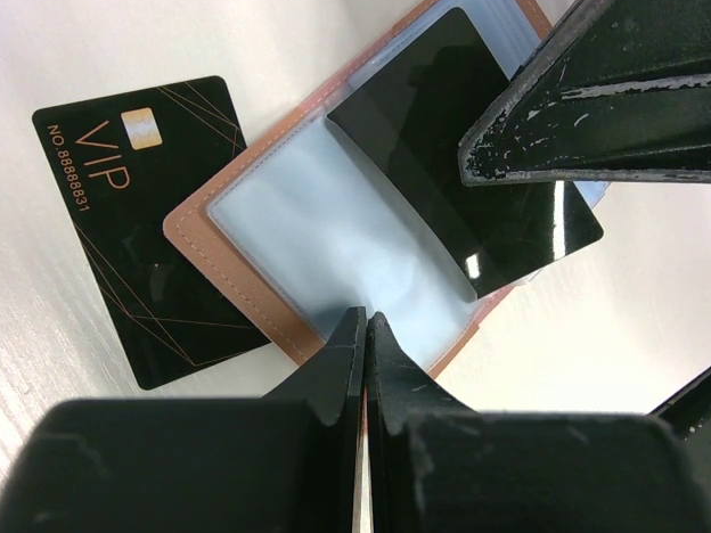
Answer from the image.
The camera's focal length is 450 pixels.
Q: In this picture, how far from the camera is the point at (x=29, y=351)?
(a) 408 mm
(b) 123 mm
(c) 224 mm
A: b
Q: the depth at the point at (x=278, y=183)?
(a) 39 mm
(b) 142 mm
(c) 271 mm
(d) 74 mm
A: b
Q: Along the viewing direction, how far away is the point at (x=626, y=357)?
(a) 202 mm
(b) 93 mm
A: a
